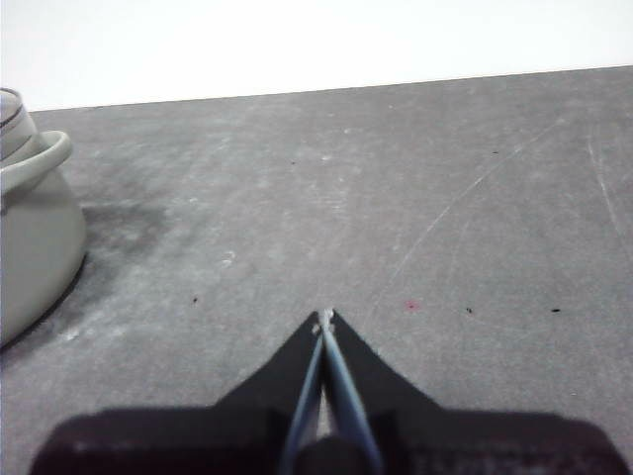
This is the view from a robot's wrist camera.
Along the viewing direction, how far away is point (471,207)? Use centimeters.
39.7 cm
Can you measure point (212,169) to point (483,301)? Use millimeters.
355 mm
